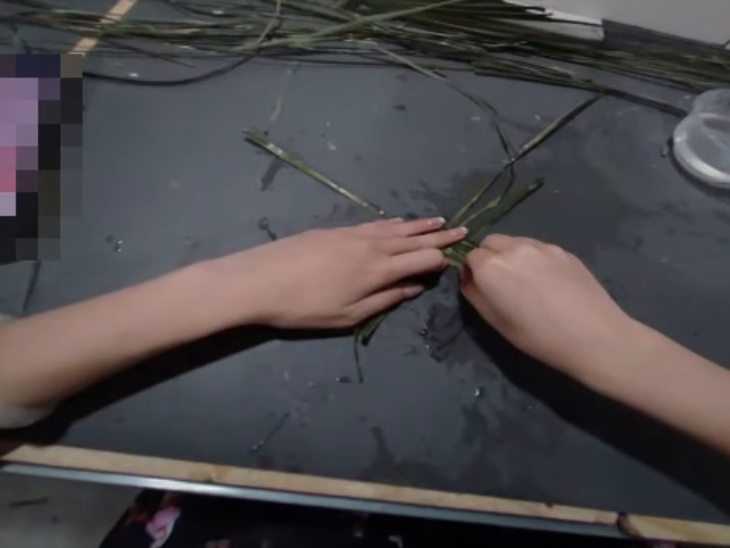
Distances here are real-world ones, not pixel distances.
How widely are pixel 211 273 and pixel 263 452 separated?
0.12 meters

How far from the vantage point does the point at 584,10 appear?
0.48 m

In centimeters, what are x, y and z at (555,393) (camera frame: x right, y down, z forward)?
(11.4, 9.2, 31.3)

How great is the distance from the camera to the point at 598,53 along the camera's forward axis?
1.484ft

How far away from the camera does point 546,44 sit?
0.45m

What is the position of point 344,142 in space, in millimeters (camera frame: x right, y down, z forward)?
(-15, -134, 374)

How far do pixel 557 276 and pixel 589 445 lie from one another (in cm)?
13.8

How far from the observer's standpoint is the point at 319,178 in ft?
1.17

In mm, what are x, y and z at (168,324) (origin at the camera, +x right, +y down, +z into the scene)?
(-93, 30, 261)

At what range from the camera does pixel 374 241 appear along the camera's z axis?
0.30 meters

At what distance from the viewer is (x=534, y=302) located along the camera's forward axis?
0.823 feet

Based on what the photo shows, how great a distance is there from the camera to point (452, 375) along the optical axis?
31.3 centimetres

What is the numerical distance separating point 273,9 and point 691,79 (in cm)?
43.3

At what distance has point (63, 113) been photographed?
347 mm

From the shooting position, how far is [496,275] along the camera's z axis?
255 millimetres
